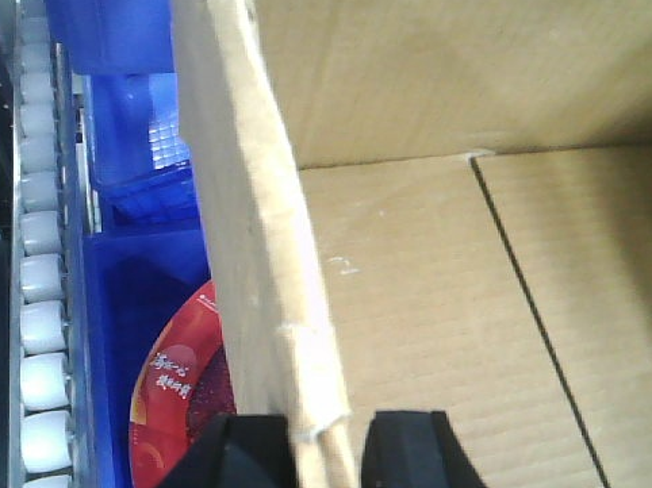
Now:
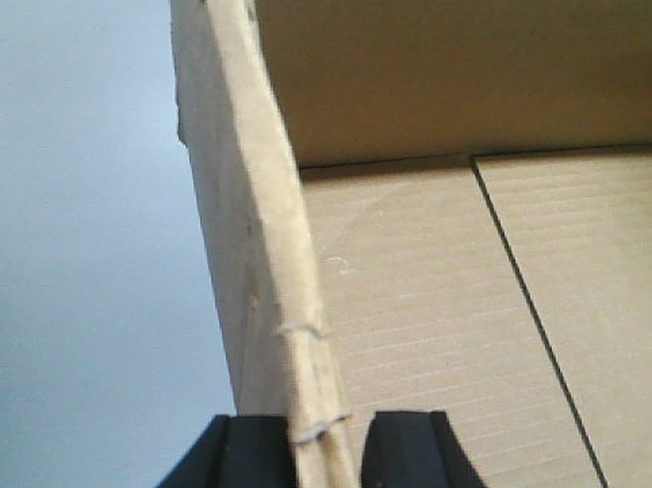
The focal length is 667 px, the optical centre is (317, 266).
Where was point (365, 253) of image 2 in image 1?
[366, 253]
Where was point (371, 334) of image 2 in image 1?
[371, 335]
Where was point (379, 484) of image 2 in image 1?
on the gripper
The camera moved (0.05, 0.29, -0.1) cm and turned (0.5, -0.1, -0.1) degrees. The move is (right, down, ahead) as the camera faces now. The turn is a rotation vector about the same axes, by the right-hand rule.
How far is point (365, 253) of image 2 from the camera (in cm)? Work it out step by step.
Match in image 1: (366, 253)
Lens distortion: small
With the camera's turn undone = (366, 253) rotated by (-0.5, 0.1, 0.1) degrees = (367, 259)
Shift in y = 259 - 253 = 6 px, too small to triangulate
Depth ≈ 33.3 cm
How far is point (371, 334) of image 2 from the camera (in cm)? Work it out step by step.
Match in image 1: (371, 335)
Lens distortion: small
With the camera's turn undone = (371, 335) rotated by (-0.5, 0.1, 0.1) degrees = (372, 341)
Shift in y = 341 - 334 = 7 px, too small to triangulate
Depth ≈ 32.1 cm
